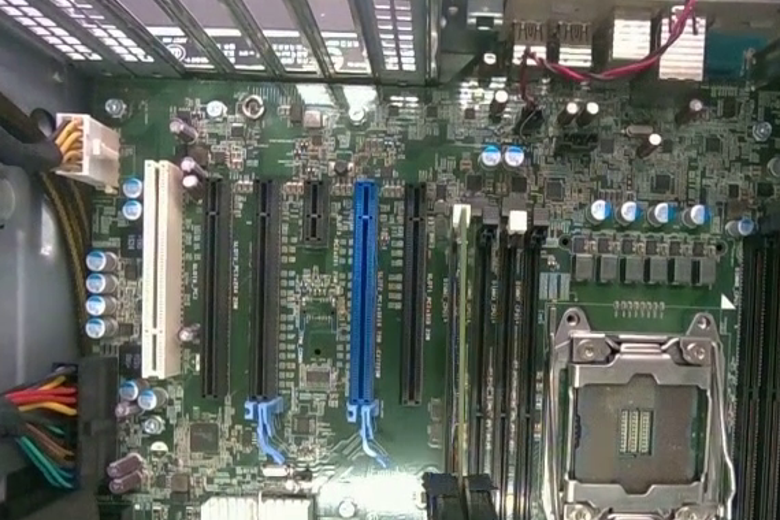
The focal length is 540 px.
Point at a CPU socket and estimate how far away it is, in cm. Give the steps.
Location: (637, 448)
Edges: (545, 426), (726, 431)
Size in pixels = √((726 - 545)² + (431 - 426)²) = 181 px
Actual size ≈ 7.7 cm
Depth = focal length · actual size / size in pixels = 540 · 7.7 / 181 = 23.0 cm
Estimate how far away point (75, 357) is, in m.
0.23
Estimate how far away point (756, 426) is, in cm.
23.1
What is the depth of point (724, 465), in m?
0.23
